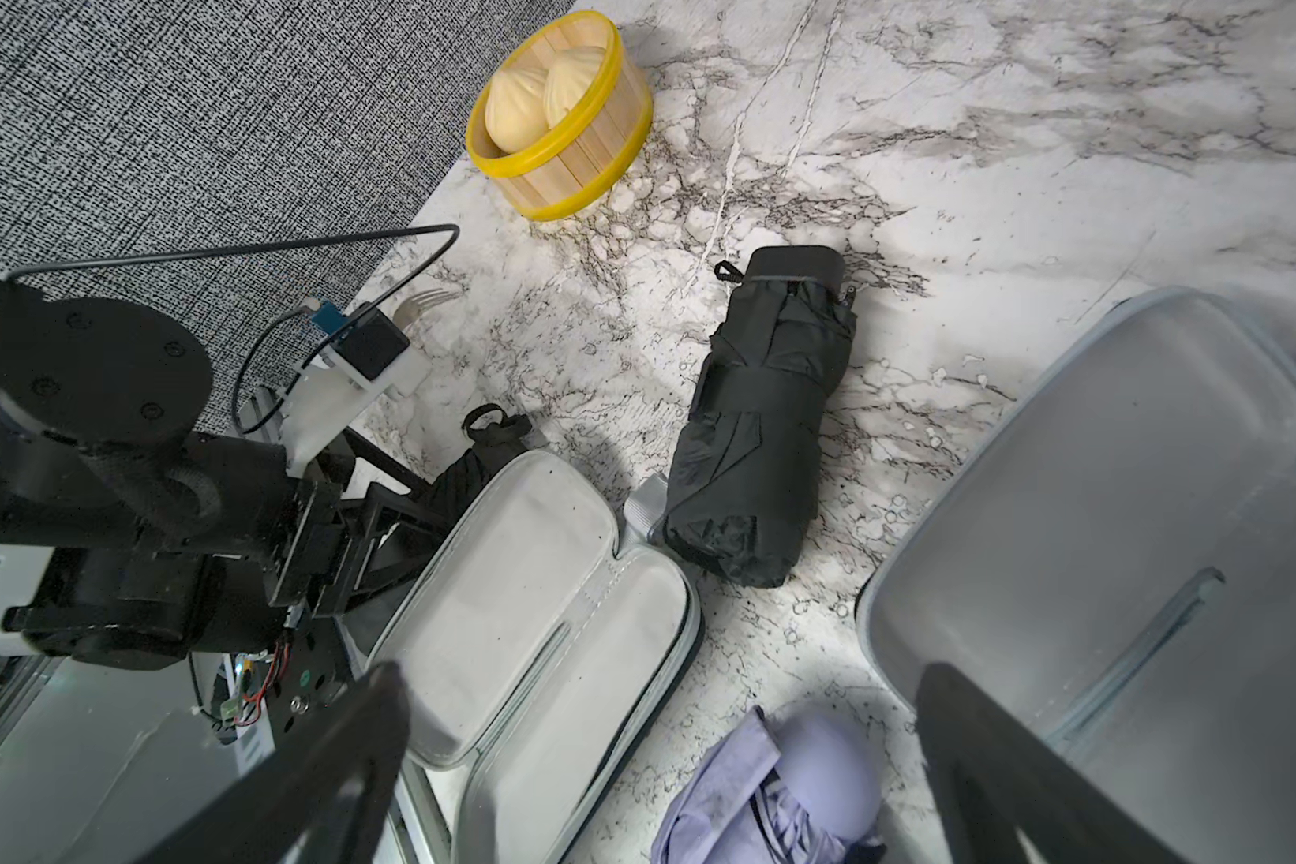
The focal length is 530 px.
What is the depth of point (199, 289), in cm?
57.9
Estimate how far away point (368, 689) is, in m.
0.087
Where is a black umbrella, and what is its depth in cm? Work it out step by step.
Pixel: (744, 473)
Edges: (724, 577), (795, 247)
Size in pixels = √((795 − 724)² + (577 − 247)²) = 338 px
True size ≈ 17.0 cm
Depth = focal length × true size ÷ size in pixels = 530 × 17.0 ÷ 338 = 26.7 cm
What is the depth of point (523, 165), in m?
0.438
